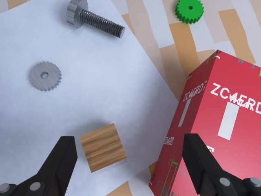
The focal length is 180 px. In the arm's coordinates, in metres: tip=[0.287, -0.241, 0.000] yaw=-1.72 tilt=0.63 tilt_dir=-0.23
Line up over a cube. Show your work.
Cube: pixel (103, 147)
Spot straight below the gripper: (124, 142)
Offset right in the image ~ -0.024 m
Offset up in the image ~ -0.004 m
Image right, in the arm's axes = (cos(yaw), sin(yaw)) = (cos(-1.72), sin(-1.72)) = (-0.149, -0.989)
Image up, in the arm's axes = (-sin(yaw), cos(yaw)) = (0.989, -0.149)
Move = offset right * image right + offset up * image up = -0.024 * (-0.149, -0.989) + (-0.004) * (0.989, -0.149) = (0.000, 0.024) m
New position = tip + move = (0.287, -0.241) + (0.000, 0.024) = (0.287, -0.217) m
Distance to move = sqrt(0.000**2 + 0.024**2) = 0.024 m
Lined up to begin with (within 0.02 m)? 0.024 >= 0.02, so no
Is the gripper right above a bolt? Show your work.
Bolt: pixel (82, 14)
Spot straight below the gripper: (124, 142)
Offset right in the image ~ -0.053 m
Offset up in the image ~ 0.160 m
Image right, in the arm's axes = (cos(yaw), sin(yaw)) = (cos(-1.72), sin(-1.72)) = (-0.149, -0.989)
Image up, in the arm's axes = (-sin(yaw), cos(yaw)) = (0.989, -0.149)
Move = offset right * image right + offset up * image up = -0.053 * (-0.149, -0.989) + 0.160 * (0.989, -0.149) = (0.166, 0.029) m
New position = tip + move = (0.287, -0.241) + (0.166, 0.029) = (0.453, -0.212) m
Distance to move = sqrt(0.166**2 + 0.029**2) = 0.169 m
Lined up (within 0.02 m)? 0.169 >= 0.02, so no
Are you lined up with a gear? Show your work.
Gear: pixel (39, 74)
Spot straight below the gripper: (124, 142)
Offset right in the image ~ -0.107 m
Offset up in the image ~ 0.085 m
Image right, in the arm's axes = (cos(yaw), sin(yaw)) = (cos(-1.72), sin(-1.72)) = (-0.149, -0.989)
Image up, in the arm's axes = (-sin(yaw), cos(yaw)) = (0.989, -0.149)
Move = offset right * image right + offset up * image up = -0.107 * (-0.149, -0.989) + 0.085 * (0.989, -0.149) = (0.100, 0.093) m
New position = tip + move = (0.287, -0.241) + (0.100, 0.093) = (0.387, -0.148) m
Distance to move = sqrt(0.100**2 + 0.093**2) = 0.137 m
Lined up (within 0.02 m)? 0.137 >= 0.02, so no
